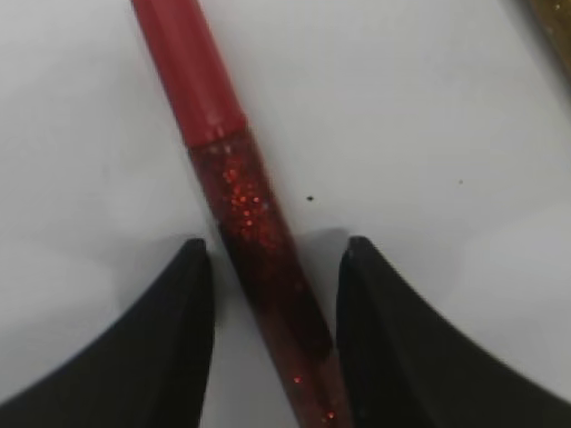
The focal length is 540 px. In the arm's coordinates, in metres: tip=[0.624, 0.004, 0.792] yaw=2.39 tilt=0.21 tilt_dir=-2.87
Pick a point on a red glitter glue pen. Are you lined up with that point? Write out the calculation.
Red glitter glue pen: at (226, 172)
Where the gripper would land: (273, 254)
Gap right in the image ≈ -0.010 m
Gap up in the image ≈ 0.022 m
Image right, in the arm's axes = (cos(yaw), sin(yaw)) = (cos(2.39), sin(2.39)) = (-0.731, 0.683)
Image up, in the arm's axes = (-sin(yaw), cos(yaw)) = (-0.683, -0.731)
Move = gap right * image right + gap up * image up = -0.010 * (-0.731, 0.683) + 0.022 * (-0.683, -0.731) = (-0.008, -0.023) m
New position = tip + move = (0.624, 0.004) + (-0.008, -0.023) = (0.616, -0.019) m
Distance to move = sqrt((-0.008)^2 + (-0.023)^2) = 0.024 m
Lined up (within 0.02 m)? 0.024 >= 0.02, so no
